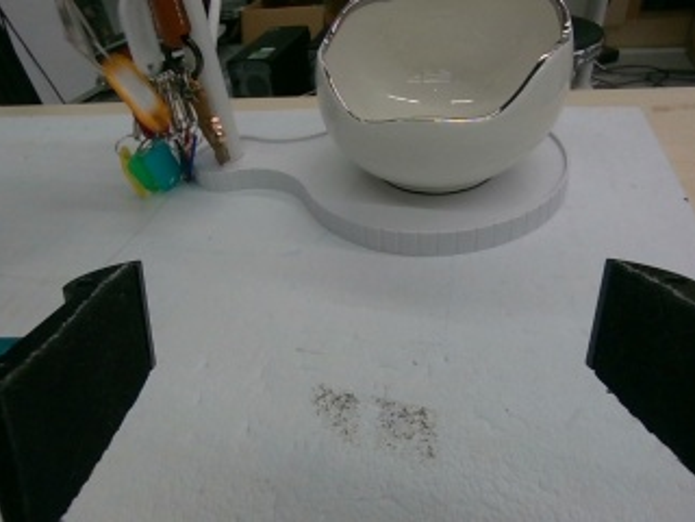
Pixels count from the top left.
1. Depth to the white foam mat at (468, 325), please. Answer in cm.
21.8
2. what is distance of the spot at pixel (144, 48) to the camera
Answer in cm.
27.7
3. What's the distance to the spot at pixel (309, 325) from the camera position, in cm?
22.7
4. checking depth order, the spot at pixel (628, 446) or the spot at pixel (626, 146) nearer the camera?
spot at pixel (628, 446)
